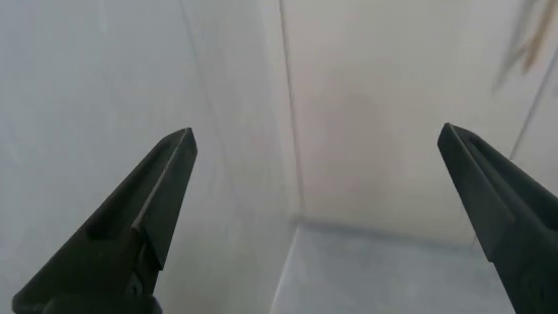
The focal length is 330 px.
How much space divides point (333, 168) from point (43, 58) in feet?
1.58

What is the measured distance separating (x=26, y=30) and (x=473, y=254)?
2.872ft

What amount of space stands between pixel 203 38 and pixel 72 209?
219 millimetres

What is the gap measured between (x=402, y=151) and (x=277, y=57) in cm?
26.0

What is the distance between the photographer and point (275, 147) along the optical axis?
0.61m

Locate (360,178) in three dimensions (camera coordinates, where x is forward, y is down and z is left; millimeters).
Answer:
(619, 41, -155)

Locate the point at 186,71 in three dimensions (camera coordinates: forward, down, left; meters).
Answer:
(0.362, -0.093, 0.099)

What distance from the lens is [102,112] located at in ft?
0.93

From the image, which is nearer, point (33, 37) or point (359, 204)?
point (33, 37)

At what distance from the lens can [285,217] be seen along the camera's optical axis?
718 mm

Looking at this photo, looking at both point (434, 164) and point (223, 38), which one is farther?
point (434, 164)

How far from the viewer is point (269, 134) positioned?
575 mm

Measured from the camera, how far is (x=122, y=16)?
0.927 ft

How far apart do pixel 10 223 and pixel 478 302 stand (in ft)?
2.61

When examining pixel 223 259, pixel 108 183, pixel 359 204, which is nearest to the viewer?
pixel 108 183

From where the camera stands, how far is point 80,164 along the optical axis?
0.27 metres

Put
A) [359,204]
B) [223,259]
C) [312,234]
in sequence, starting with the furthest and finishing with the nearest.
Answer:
[312,234], [359,204], [223,259]

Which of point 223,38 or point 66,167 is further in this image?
point 223,38

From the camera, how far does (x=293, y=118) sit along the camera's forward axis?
1.899 ft

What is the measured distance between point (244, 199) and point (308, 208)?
222 mm

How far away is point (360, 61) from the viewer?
18.71 inches

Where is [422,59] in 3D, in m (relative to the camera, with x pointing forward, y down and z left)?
(0.444, -0.136, -0.200)

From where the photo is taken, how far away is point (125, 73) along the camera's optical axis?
0.963 feet
